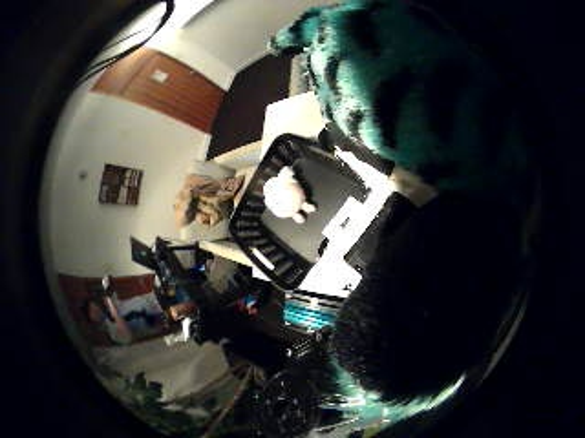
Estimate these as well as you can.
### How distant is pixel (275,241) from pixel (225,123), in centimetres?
261.5 centimetres.

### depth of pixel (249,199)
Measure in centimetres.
43.4 centimetres.

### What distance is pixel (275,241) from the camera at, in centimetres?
49.4 centimetres.

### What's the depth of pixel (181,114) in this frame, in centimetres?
162.5 centimetres.

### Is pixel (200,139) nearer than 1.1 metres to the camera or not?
No.

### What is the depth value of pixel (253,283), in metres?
1.005 metres.

